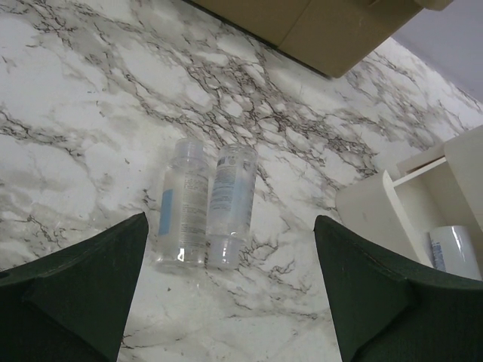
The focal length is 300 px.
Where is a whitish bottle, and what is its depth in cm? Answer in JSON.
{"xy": [234, 186], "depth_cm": 27.5}
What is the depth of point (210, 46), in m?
0.372
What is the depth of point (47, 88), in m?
0.275
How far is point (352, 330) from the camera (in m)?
0.101
